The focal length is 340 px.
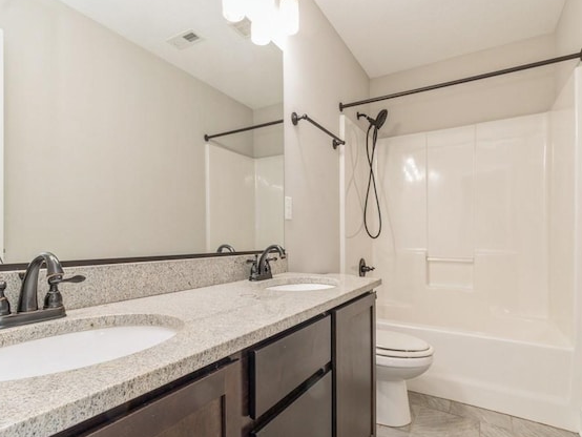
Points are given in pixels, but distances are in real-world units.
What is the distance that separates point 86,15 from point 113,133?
32 cm

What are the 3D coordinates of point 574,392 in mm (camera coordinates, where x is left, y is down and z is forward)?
(-1508, 926, 1750)

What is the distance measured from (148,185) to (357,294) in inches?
33.4

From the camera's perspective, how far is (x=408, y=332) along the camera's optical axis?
2.25 metres

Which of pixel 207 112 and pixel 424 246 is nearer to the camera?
pixel 207 112

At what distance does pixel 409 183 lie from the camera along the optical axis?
9.51 ft

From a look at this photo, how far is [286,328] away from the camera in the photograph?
0.80 m

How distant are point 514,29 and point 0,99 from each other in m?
2.99

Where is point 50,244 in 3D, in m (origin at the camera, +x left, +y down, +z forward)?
(0.61, 0.07, 0.86)

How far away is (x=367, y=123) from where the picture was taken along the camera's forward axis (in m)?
2.99

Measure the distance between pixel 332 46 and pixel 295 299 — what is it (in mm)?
2011

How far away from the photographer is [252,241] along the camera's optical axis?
163 centimetres

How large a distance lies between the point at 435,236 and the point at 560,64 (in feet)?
4.64

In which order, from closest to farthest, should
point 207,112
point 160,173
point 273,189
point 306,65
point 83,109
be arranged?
point 83,109
point 160,173
point 207,112
point 273,189
point 306,65

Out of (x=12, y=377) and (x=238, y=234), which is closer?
(x=12, y=377)

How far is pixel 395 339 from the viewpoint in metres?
1.92

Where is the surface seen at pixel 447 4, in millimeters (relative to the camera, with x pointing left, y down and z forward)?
(-991, -1354, 2180)

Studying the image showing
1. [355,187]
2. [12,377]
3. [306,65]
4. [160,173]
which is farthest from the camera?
[355,187]

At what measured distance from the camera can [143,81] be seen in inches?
43.9

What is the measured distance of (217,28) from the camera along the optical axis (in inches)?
57.0

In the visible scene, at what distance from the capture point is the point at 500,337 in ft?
6.58

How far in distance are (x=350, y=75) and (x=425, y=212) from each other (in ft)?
4.19

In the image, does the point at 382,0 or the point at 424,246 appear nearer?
the point at 382,0
